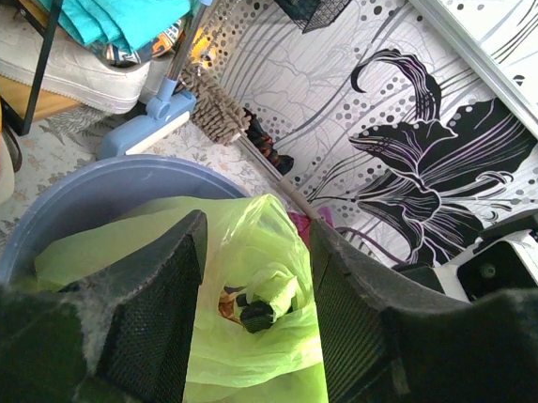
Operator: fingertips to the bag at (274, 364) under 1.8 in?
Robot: no
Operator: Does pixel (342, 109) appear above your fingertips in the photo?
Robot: yes
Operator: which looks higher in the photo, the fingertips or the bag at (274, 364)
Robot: the fingertips
